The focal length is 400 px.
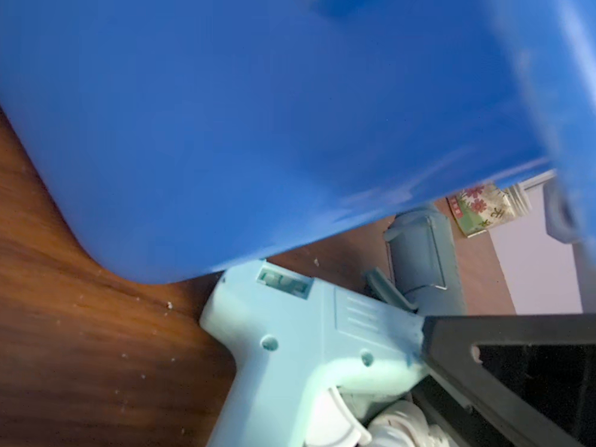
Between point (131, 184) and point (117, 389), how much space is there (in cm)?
5.9

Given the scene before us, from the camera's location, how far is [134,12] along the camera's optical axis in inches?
2.86

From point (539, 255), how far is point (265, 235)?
823mm

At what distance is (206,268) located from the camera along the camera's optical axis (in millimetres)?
112

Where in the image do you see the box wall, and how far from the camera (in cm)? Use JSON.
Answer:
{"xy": [236, 50], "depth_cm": 6.8}

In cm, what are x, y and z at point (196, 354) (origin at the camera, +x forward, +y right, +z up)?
(14.2, -3.8, -4.5)

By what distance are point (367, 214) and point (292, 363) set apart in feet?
0.194

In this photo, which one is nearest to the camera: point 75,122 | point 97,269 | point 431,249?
point 75,122

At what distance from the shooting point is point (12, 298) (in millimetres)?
98

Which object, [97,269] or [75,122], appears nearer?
[75,122]

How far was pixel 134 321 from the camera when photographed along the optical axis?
0.414 ft

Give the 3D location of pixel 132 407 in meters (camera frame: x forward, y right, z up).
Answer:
(0.115, -0.051, -0.053)

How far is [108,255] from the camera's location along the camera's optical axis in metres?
0.116

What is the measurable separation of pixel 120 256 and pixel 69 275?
0.017m

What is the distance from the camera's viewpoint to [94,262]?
0.123 meters

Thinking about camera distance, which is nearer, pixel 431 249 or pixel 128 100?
pixel 128 100

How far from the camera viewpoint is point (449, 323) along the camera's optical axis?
14.8 centimetres

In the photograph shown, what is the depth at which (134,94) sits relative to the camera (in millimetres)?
83
